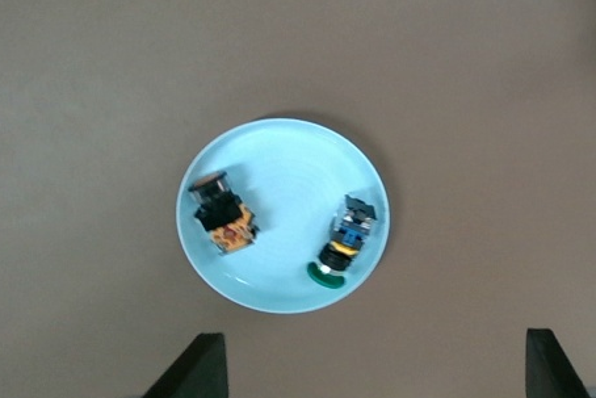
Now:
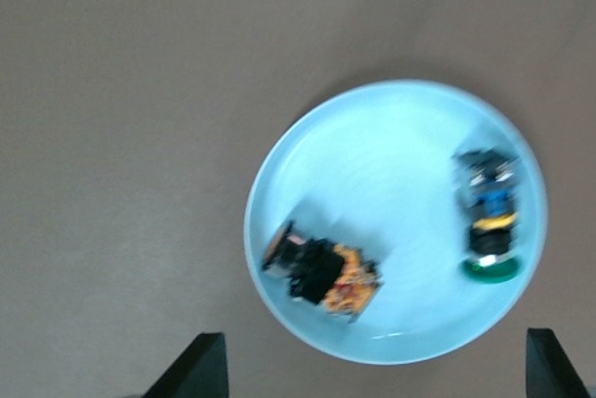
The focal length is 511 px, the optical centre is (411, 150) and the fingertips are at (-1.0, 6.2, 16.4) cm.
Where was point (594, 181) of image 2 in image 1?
[419, 262]
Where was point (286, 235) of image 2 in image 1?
[217, 179]
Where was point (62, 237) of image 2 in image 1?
[77, 92]
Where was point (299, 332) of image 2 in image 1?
[183, 242]
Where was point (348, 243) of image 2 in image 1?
[249, 207]
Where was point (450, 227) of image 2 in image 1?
[316, 236]
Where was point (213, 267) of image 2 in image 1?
[157, 168]
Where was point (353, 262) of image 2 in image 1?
[245, 219]
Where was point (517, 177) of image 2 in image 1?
[372, 231]
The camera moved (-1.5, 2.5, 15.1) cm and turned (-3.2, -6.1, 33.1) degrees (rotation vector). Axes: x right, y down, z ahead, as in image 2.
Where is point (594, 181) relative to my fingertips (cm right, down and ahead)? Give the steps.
Match in image 1: (419, 262)
Lens distortion: small
Corrected for the turn = (419, 262) rotated by (3.2, 6.1, -33.1) degrees = (523, 197)
Shift in x = 523 − 594 = -71 px
Pixels from centre = 523 − 411 = 112 px
Depth = (focal length × move right − pixels from centre × move ahead) ÷ shift = (511 × (-1.5) − 112 × 15.1) ÷ (-71) = (-766.5 − 1691.2) ÷ (-71) = -2457.7 ÷ (-71) = 34.6 cm
Right of the camera = (x − centre x) × depth ÷ focal length = (594 − 411) × 34.6 ÷ 511 = 12.4 cm
Down from the camera = (y − centre y) × depth ÷ focal length = (181 − 150) × 34.6 ÷ 511 = 2.1 cm
From the fingertips = (right, down, depth) − fingertips = (12.4, 2.1, 34.6) − (-1.0, 6.2, 16.4) = (13.4, -4.1, 18.2) cm
If I closed now, would that point be between the fingertips? no
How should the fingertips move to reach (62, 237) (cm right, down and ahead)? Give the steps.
Match in image 1: (77, 92)
Lens distortion: small
Corrected for the turn = (77, 92) rotated by (3.2, 6.1, -33.1) degrees = (161, 235)
Shift in x = 161 − 62 = 99 px
Pixels from centre = 161 − 411 = -250 px
Depth = (focal length × move right − pixels from centre × move ahead) ÷ shift = (511 × (-1.5) − (-250) × 15.1) ÷ 99 = (-766.5 − (-3775)) ÷ 99 = 3008.5 ÷ 99 = 30.4 cm
Right of the camera ≈ -21.0 cm
Down from the camera ≈ 5.2 cm
From the fingertips = (right, down, depth) − fingertips = (-21.0, 5.2, 30.4) − (-1.0, 6.2, 16.4) = (-20.0, -1.0, 14.0) cm
If I closed now, would that point be between the fingertips? no
